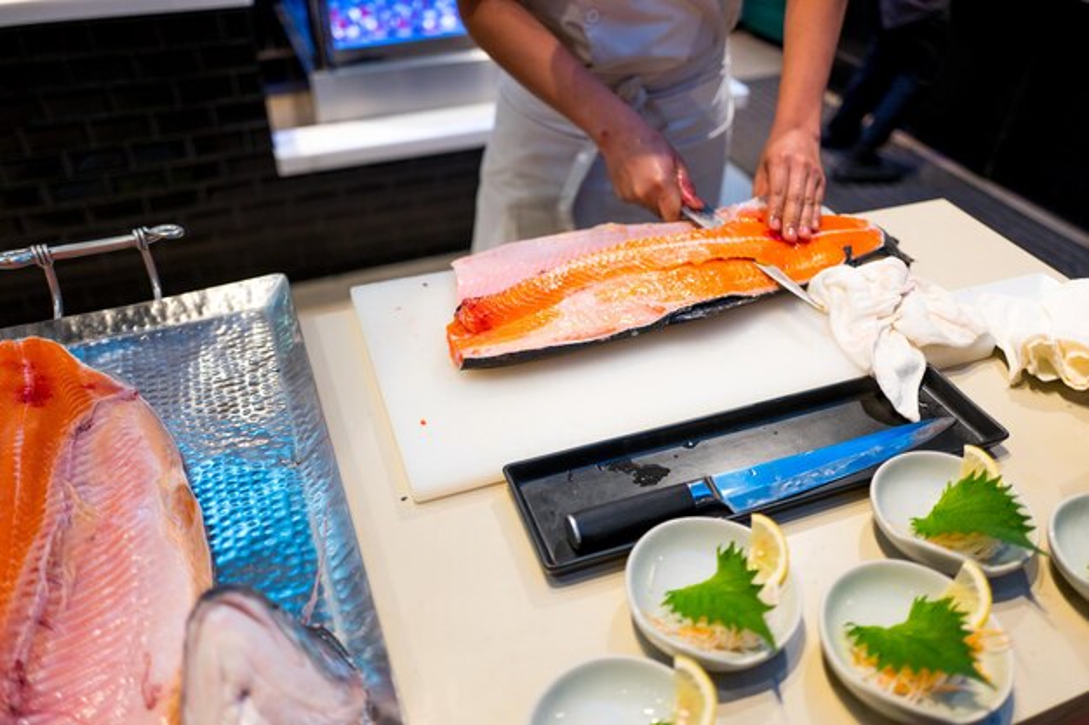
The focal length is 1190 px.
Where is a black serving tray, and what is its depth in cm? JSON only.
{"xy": [722, 454], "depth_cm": 93.3}
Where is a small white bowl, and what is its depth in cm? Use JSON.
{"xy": [889, 609], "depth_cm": 79.7}
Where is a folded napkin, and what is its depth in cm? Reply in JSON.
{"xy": [896, 324], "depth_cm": 102.0}
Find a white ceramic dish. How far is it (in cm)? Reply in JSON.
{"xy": [694, 565], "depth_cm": 82.3}
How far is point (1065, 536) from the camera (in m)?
0.840
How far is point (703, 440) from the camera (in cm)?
94.5
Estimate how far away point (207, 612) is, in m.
0.694
